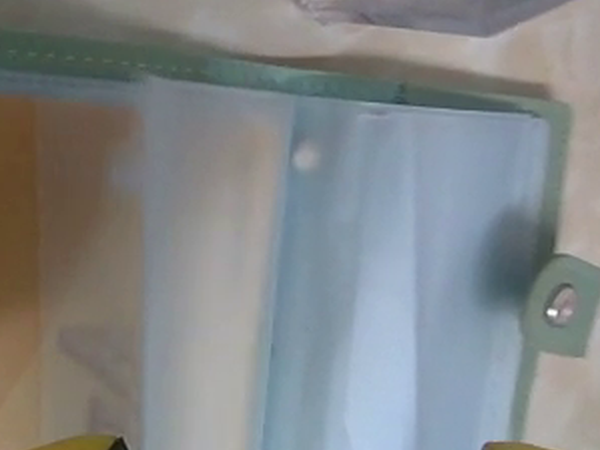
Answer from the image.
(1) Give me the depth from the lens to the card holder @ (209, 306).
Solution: About 14.8 centimetres.
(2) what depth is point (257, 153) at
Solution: About 14.8 centimetres.
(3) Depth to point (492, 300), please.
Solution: About 19.5 centimetres.
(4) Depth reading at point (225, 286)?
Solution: About 14.9 centimetres.
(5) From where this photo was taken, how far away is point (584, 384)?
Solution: About 22.5 centimetres.
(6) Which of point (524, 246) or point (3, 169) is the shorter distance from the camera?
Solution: Point (3, 169).
